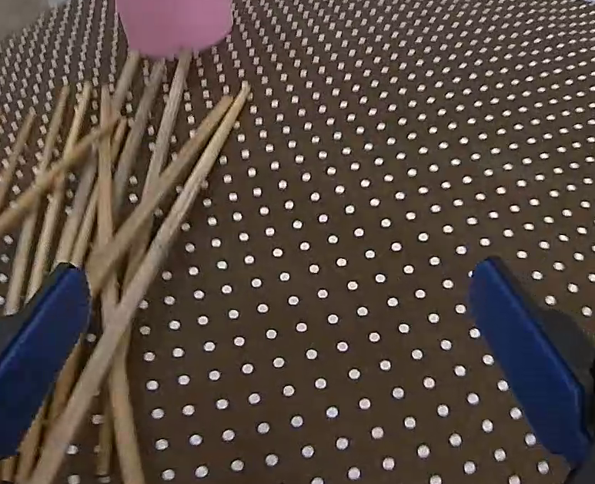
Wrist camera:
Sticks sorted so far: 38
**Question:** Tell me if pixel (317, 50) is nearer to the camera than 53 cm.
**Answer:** Yes.

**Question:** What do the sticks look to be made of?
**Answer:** Wood or bamboo

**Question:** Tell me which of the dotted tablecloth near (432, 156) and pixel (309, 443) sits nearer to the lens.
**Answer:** Pixel (309, 443), by the look of it.

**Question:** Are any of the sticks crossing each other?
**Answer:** Yes, several cross.

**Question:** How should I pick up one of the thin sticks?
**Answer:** Grip it gently near the middle and lift slowly so the others don't shift.

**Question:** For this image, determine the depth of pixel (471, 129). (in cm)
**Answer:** It's 22.9 cm away.

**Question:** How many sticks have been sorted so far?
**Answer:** So far, 38 sticks have been sorted.

